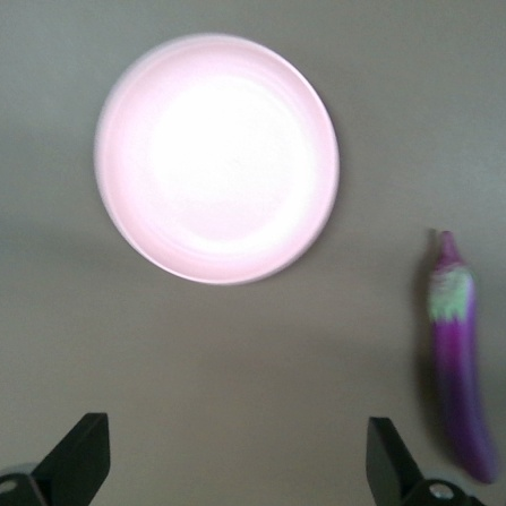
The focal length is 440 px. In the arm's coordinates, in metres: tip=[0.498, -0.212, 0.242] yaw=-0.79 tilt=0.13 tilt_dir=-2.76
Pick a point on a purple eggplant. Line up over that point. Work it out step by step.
Purple eggplant: at (452, 294)
Where the gripper would land: (268, 288)
Offset right in the image ≈ 0.156 m
Offset up in the image ≈ 0.001 m
Image right, in the arm's axes = (cos(yaw), sin(yaw)) = (cos(-0.79), sin(-0.79)) = (0.704, -0.710)
Image up, in the arm's axes = (-sin(yaw), cos(yaw)) = (0.710, 0.704)
Move = offset right · image right + offset up · image up = 0.156 · (0.704, -0.710) + 0.001 · (0.710, 0.704) = (0.111, -0.110) m
New position = tip + move = (0.498, -0.212) + (0.111, -0.110) = (0.609, -0.322) m
Length of the move = √(0.111² + (-0.110)²) = 0.156 m
Already lined up (within 0.02 m)? 0.156 ≥ 0.02, so no
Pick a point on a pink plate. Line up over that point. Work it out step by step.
Pink plate: at (215, 153)
Where the gripper would land: (268, 288)
Offset right in the image ≈ -0.042 m
Offset up in the image ≈ 0.122 m
Image right, in the arm's axes = (cos(yaw), sin(yaw)) = (cos(-0.79), sin(-0.79)) = (0.704, -0.710)
Image up, in the arm's axes = (-sin(yaw), cos(yaw)) = (0.710, 0.704)
Move = offset right · image right + offset up · image up = -0.042 · (0.704, -0.710) + 0.122 · (0.710, 0.704) = (0.057, 0.116) m
New position = tip + move = (0.498, -0.212) + (0.057, 0.116) = (0.555, -0.096) m
Length of the move = √(0.057² + 0.116²) = 0.129 m
Already lined up (within 0.02 m)? 0.129 ≥ 0.02, so no
